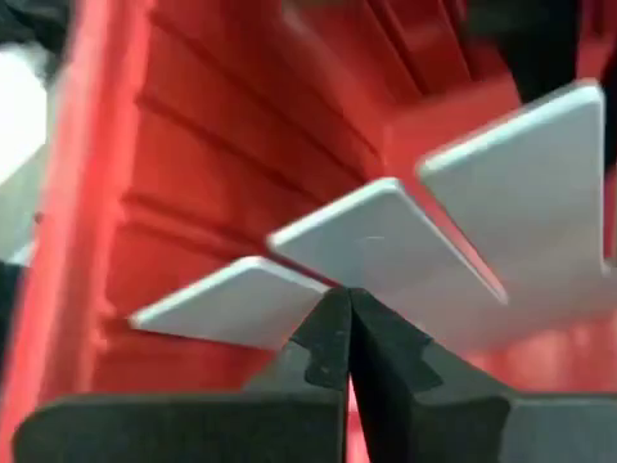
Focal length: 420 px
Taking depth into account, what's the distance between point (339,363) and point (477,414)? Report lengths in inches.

About 1.1 in apart.

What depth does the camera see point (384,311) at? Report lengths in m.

0.088 m.

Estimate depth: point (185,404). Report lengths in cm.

I'd say 3.5 cm.

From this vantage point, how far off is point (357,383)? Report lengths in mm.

About 89 mm.

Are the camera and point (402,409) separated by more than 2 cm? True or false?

True

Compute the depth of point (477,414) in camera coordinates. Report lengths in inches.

1.6 in or so.

